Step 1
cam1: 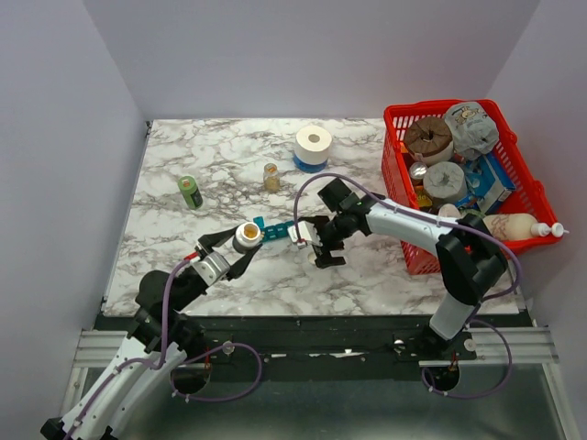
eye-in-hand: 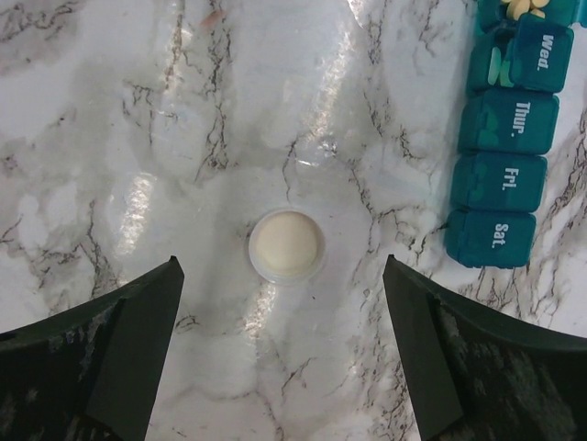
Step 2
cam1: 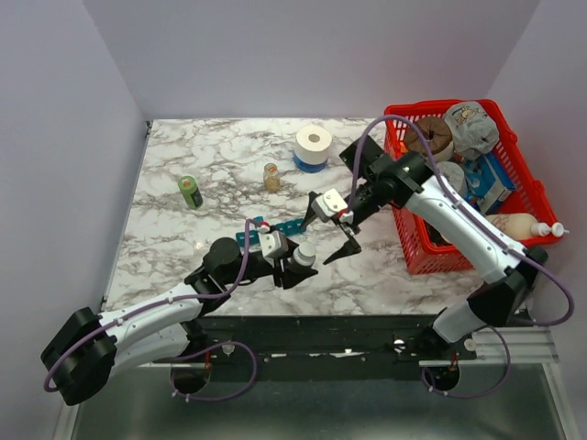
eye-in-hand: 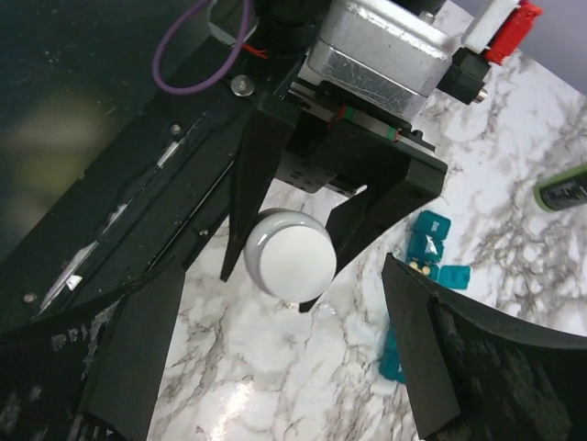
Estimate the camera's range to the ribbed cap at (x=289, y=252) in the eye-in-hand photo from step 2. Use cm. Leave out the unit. 17.6
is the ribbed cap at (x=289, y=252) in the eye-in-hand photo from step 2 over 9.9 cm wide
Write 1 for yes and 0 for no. 0
